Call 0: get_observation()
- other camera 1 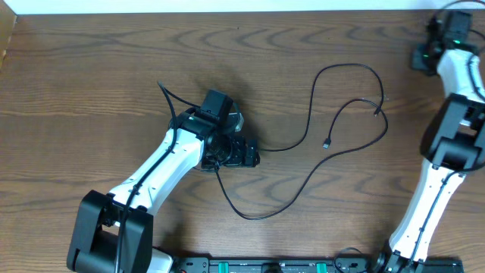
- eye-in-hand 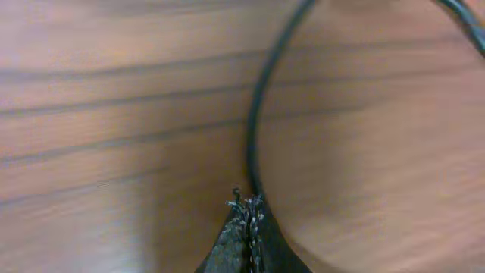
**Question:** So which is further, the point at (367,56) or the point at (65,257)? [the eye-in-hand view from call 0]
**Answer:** I'd go with the point at (367,56).

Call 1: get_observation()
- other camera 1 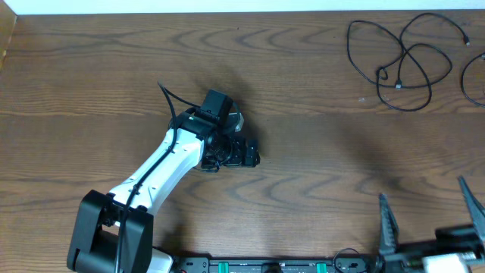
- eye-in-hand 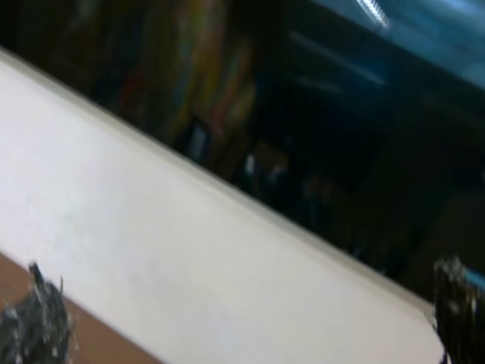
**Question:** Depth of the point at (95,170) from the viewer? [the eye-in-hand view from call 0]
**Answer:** 10 cm, roughly.

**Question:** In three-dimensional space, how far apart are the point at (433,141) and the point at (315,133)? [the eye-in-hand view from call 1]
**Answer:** Straight line: 24 cm.

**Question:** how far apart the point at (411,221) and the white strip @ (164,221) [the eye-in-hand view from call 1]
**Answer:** ~50 cm

